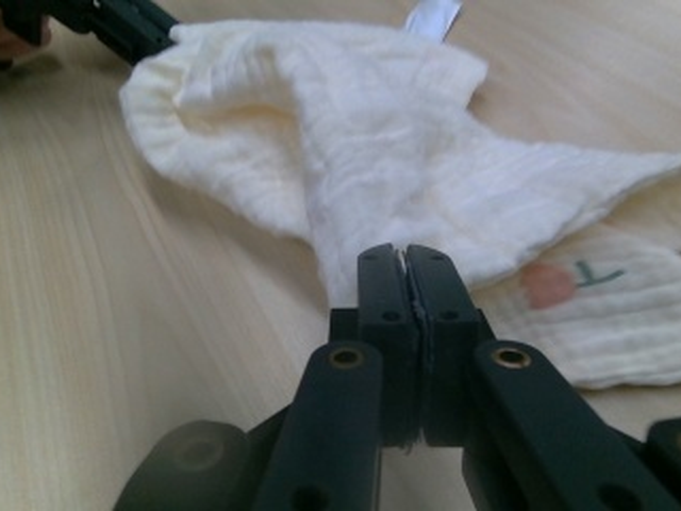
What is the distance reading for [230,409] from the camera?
0.475 feet

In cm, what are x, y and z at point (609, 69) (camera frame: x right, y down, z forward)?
(12.3, -8.5, 20.5)

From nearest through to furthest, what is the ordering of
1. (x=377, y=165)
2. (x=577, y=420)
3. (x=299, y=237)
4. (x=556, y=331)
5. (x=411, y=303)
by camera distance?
(x=577, y=420) → (x=411, y=303) → (x=556, y=331) → (x=377, y=165) → (x=299, y=237)

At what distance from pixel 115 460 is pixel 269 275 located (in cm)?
7.5

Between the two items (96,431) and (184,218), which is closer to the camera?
(96,431)

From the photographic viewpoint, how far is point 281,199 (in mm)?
169

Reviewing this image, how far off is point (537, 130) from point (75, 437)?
0.669 feet

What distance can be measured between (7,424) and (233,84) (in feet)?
0.468

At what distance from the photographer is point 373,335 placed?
7.7 cm

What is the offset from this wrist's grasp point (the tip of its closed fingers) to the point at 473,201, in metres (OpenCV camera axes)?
(0.029, -0.023, 0.032)

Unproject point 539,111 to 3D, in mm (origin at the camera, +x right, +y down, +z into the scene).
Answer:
(87, -63, 197)

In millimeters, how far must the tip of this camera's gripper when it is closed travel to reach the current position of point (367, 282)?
24

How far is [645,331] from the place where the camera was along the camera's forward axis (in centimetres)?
10.6

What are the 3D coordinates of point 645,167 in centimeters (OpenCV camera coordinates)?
(9.2, -2.7, 13.5)

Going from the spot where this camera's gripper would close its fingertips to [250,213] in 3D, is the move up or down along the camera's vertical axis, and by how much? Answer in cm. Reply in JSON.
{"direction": "up", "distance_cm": 2.2}

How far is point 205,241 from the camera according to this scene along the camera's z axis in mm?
188

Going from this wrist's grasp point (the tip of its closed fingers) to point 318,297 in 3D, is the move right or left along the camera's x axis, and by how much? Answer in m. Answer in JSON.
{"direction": "left", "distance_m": 0.021}

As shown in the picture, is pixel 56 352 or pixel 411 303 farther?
pixel 56 352

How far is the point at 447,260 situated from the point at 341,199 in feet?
0.152

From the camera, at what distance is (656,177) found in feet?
0.439

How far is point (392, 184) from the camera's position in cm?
13.7

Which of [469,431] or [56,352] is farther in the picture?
[56,352]

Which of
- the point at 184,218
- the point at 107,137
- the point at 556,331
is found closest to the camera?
the point at 556,331

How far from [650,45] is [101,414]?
275 mm

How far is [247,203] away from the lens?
0.173 m

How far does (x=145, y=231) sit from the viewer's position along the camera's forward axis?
0.197 metres

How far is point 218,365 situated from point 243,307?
0.072 ft
